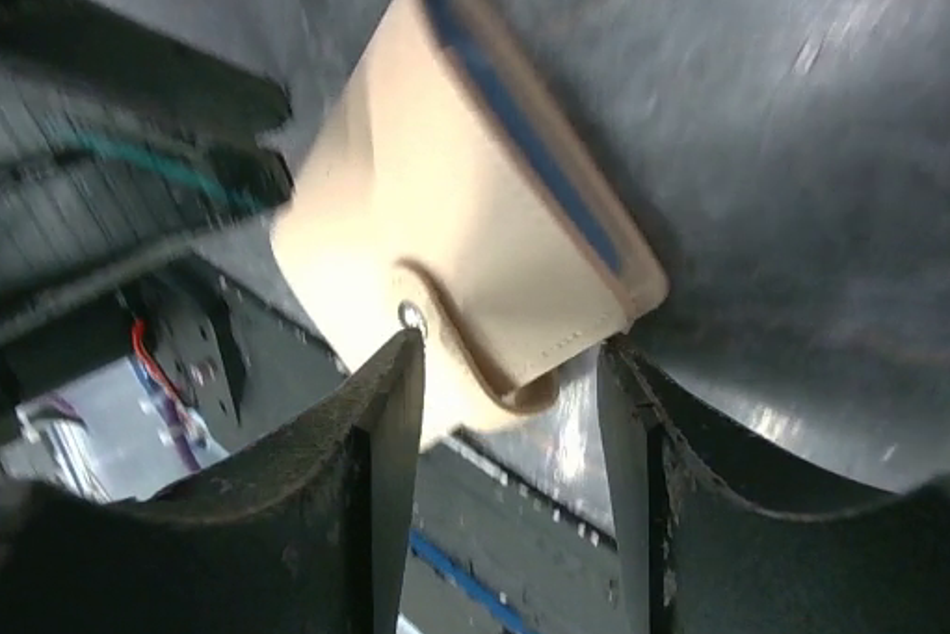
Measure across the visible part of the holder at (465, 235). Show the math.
True size ~ 8.3 cm
Edges: (349, 81), (555, 397)
Size in pixels = sqrt((555 - 349)**2 + (397 - 81)**2) = 377 px
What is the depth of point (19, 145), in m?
0.127
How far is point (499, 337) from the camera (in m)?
0.152
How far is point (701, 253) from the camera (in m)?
0.130
